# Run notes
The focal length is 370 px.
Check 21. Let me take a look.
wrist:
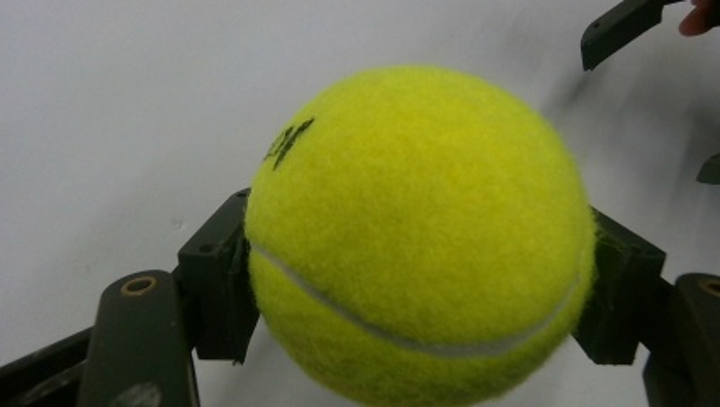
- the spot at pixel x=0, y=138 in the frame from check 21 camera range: 145mm.
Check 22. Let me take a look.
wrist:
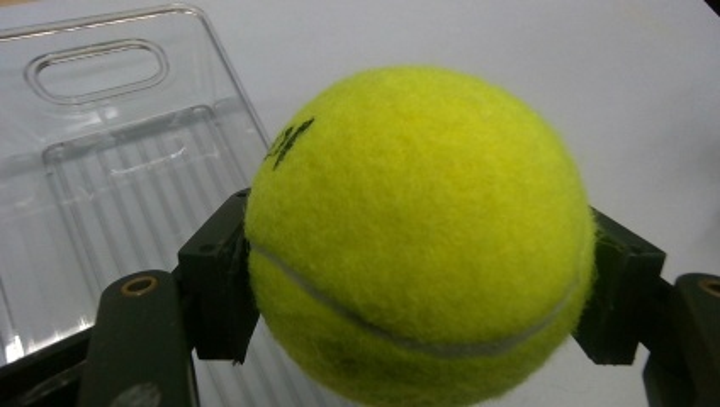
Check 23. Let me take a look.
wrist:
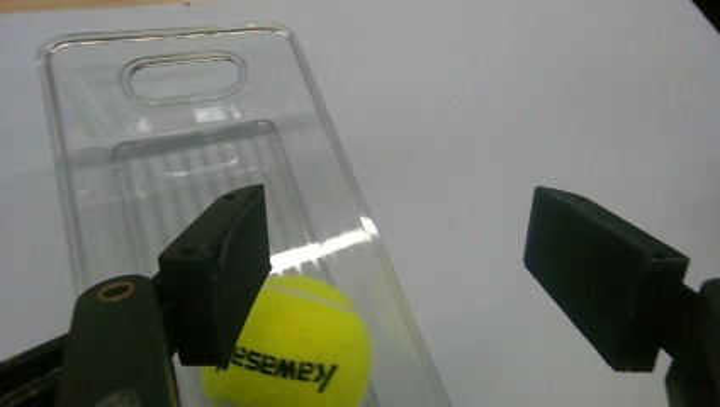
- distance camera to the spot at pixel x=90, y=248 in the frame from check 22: 194mm.
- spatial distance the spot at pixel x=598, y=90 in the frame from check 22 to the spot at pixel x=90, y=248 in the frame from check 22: 409mm.
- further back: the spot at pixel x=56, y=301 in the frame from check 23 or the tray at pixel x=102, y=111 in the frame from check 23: The tray at pixel x=102, y=111 in the frame from check 23.
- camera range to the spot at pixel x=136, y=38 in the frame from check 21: 174mm.
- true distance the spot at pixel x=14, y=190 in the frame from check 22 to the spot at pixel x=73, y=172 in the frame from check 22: 28mm.
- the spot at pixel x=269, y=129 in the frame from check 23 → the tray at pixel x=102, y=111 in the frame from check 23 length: 97mm.
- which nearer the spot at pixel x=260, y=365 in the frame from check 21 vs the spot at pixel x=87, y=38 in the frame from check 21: The spot at pixel x=260, y=365 in the frame from check 21.
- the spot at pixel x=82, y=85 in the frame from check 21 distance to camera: 159mm.
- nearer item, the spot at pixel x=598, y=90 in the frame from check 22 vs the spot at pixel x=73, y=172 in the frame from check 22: The spot at pixel x=73, y=172 in the frame from check 22.
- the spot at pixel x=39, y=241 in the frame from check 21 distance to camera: 135mm.
